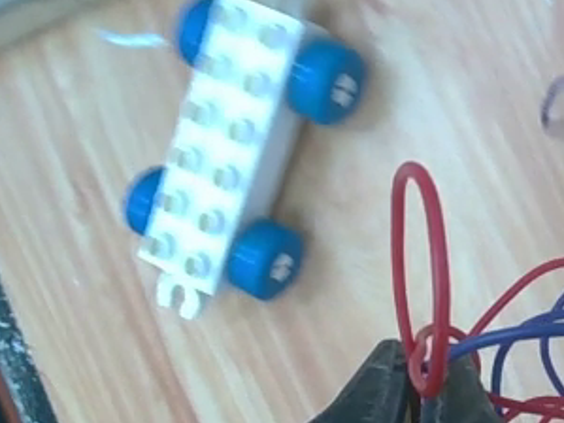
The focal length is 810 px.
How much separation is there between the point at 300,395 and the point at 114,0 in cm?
16.8

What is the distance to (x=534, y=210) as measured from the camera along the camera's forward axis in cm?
24.9

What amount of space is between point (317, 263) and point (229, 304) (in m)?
0.042

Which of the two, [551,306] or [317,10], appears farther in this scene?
[317,10]

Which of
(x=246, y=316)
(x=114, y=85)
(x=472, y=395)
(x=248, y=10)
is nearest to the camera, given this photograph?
(x=472, y=395)

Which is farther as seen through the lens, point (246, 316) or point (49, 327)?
point (49, 327)

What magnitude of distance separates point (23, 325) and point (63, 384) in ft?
0.102

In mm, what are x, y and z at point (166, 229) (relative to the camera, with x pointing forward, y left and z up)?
(289, 37, -7)

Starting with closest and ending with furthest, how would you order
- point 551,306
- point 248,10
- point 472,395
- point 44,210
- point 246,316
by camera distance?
point 472,395 → point 551,306 → point 248,10 → point 246,316 → point 44,210

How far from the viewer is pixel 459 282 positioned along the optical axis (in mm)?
263

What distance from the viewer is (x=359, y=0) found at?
28.0 centimetres

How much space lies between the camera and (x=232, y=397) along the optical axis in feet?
1.029

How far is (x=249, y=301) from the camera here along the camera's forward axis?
0.308m

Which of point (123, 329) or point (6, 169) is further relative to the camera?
point (6, 169)

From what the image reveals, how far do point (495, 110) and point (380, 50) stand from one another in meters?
0.046

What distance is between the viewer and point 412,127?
0.271m

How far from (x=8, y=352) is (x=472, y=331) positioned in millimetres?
216

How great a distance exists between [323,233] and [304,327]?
0.116 feet

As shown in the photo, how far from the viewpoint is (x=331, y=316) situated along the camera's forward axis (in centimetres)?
29.0

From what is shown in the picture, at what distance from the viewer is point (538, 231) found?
0.816 ft

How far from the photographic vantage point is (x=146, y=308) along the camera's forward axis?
1.095 ft

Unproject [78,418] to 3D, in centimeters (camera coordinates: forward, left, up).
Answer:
(35.5, 8.3, -8.7)

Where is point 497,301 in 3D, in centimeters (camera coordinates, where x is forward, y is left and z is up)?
(25.6, -7.0, -2.9)
